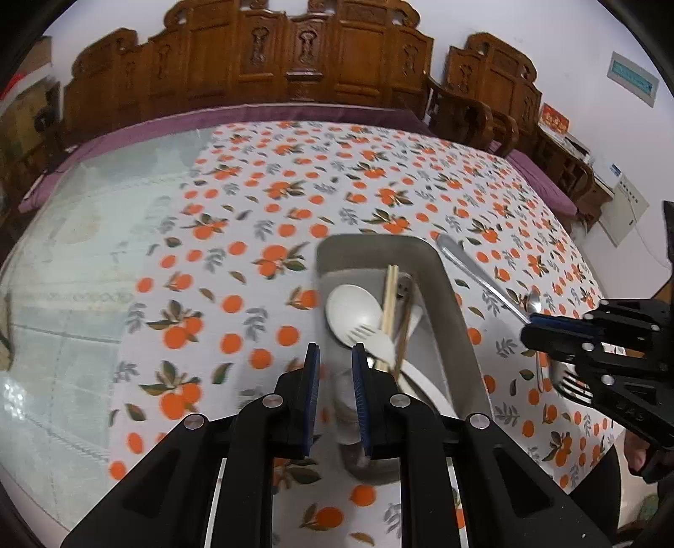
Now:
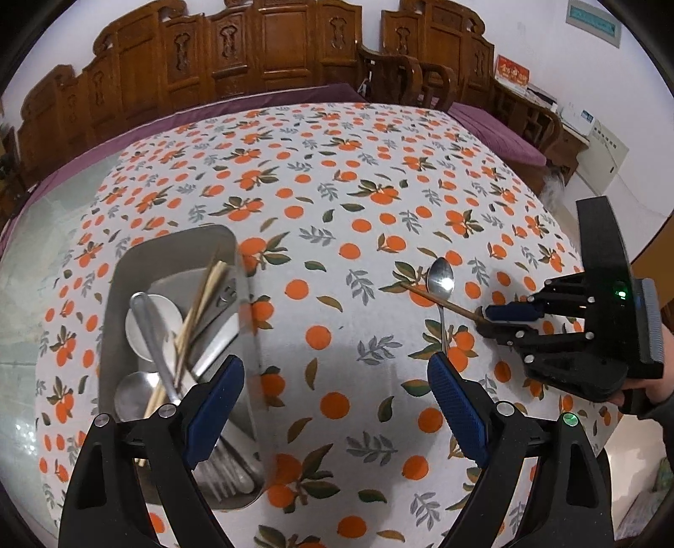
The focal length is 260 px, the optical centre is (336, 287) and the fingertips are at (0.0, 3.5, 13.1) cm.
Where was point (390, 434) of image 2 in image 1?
[516, 404]
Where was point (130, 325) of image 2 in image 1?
[332, 309]
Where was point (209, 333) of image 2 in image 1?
[404, 324]
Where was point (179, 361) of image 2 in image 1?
[394, 345]
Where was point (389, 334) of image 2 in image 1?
[510, 338]
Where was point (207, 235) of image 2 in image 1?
[401, 242]
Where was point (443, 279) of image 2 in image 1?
[536, 304]
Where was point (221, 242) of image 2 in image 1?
[416, 252]
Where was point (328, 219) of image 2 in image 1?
[461, 248]
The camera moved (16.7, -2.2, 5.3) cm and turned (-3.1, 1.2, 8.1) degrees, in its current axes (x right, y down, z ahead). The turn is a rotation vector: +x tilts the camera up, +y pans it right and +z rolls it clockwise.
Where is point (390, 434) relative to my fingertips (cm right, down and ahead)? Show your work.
Match in image 1: (516, 404)
Lens distortion: too large to triangulate
Depth by eye ≈ 16.9 cm
Right of the camera ≈ 4.0 cm
Down from the camera ≈ 11.0 cm
Offset = (right, down, depth) − fingertips = (4.0, 11.0, 16.9) − (0.0, 3.5, 13.1) = (4.0, 7.5, 3.8) cm
Between the fingers? no
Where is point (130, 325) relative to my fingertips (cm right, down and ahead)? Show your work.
Match in image 1: (332, 309)
Lens distortion: too large to triangulate
Depth by eye ≈ 16.6 cm
Right of the camera ≈ -17.4 cm
Down from the camera ≈ 3.2 cm
Offset = (right, down, depth) − fingertips = (-17.4, 3.2, 16.6) − (0.0, 3.5, 13.1) = (-17.4, -0.3, 3.5) cm
Between the fingers? no
